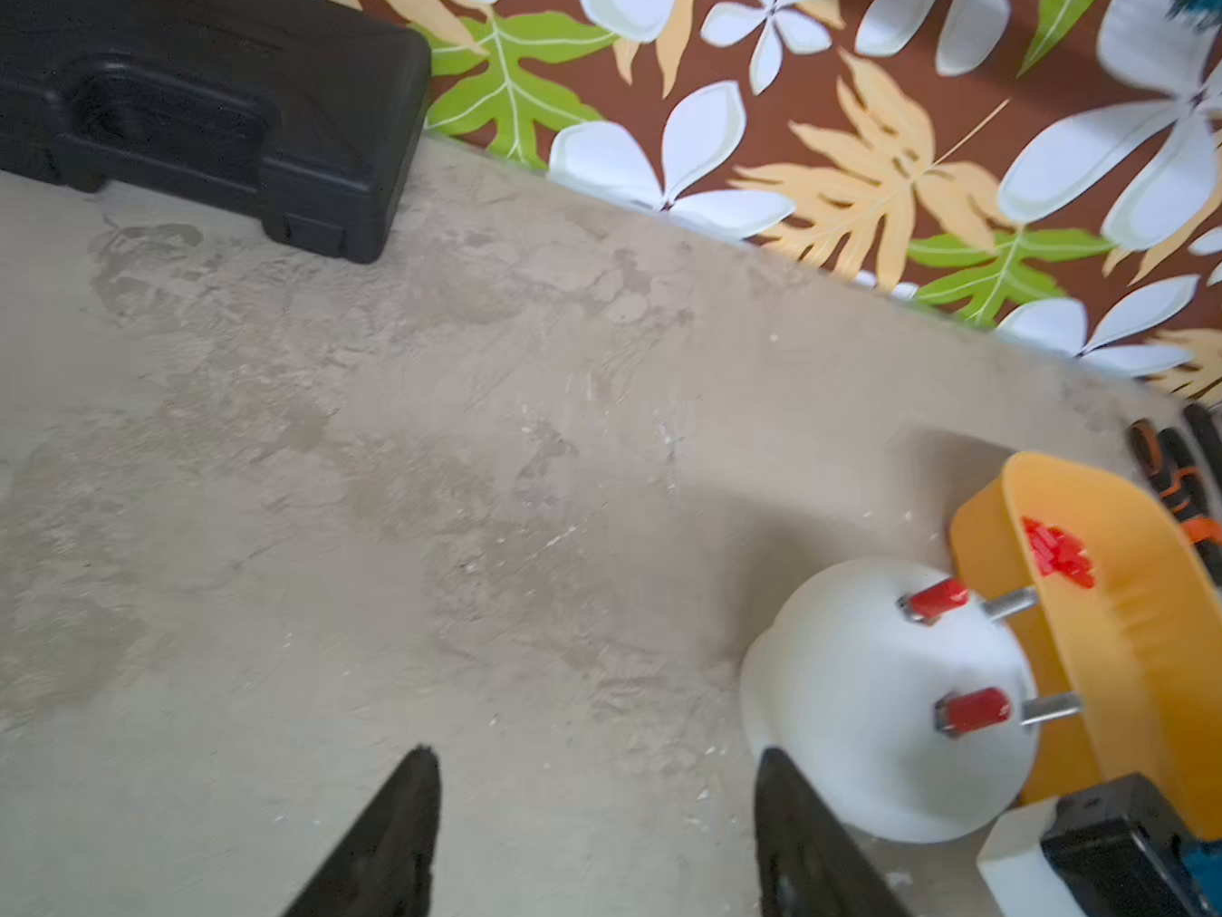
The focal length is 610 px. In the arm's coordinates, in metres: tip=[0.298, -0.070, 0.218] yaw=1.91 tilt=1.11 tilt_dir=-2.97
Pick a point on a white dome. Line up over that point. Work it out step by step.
White dome: at (850, 707)
Where the gripper would land: (445, 861)
Error right in the picture ≈ 0.147 m
Error up in the picture ≈ 0.049 m
Picture right, in the arm's axes = (cos(yaw), sin(yaw)) = (cos(1.91), sin(1.91)) = (-0.333, 0.943)
Picture up, in the arm's axes = (-sin(yaw), cos(yaw)) = (-0.943, -0.333)
Move = error right × picture right + error up × picture up = 0.147 × (-0.333, 0.943) + 0.049 × (-0.943, -0.333) = (-0.095, 0.122) m
New position = tip + move = (0.298, -0.070) + (-0.095, 0.122) = (0.203, 0.052) m
Distance to move = √((-0.095)² + 0.122²) = 0.155 m
Lined up before the move (within 0.02 m)? 0.155 ≥ 0.02, so no
